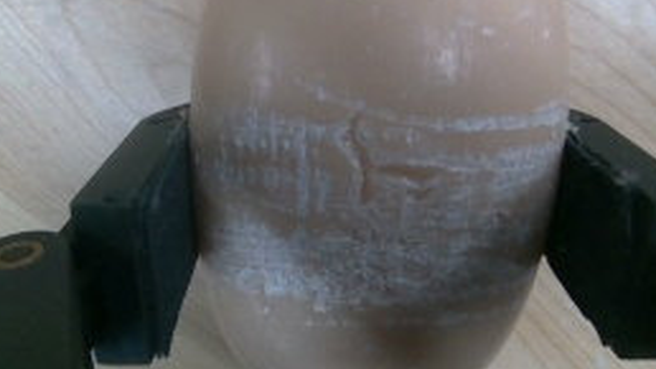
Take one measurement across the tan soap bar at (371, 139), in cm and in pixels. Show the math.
Real span ≈ 5.1 cm
Edges: (191, 139), (563, 139)
Span in pixels = 563 − 191 = 372 px
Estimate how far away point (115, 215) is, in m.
0.064
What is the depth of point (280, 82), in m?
0.066
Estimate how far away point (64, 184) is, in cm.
11.8
